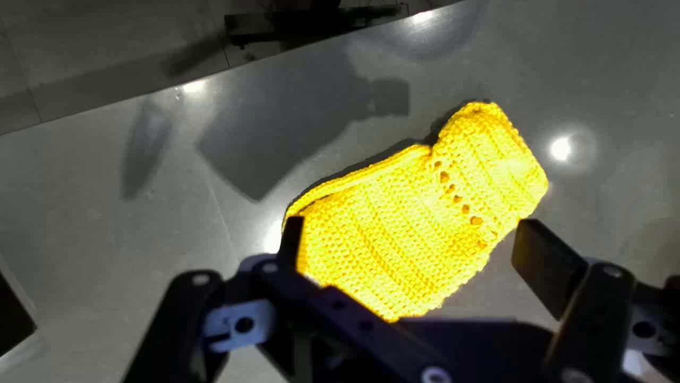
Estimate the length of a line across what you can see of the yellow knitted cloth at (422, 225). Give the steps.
Real span ≈ 16.2 cm
Edges: (387, 159), (457, 288)
Apparent span = √((457 - 387)² + (288 - 159)²) = 147 px
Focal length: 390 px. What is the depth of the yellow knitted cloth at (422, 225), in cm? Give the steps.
Distance from the camera = focal length × real span / apparent span = 390 × 16.2 / 147 = 43.0 cm
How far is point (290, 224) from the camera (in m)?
0.14
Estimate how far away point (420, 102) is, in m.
0.43
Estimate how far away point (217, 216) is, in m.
0.41
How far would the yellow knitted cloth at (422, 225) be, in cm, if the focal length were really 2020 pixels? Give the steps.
Distance from the camera = focal length × real span / apparent span = 2020 × 16.2 / 147 = 222.6 cm
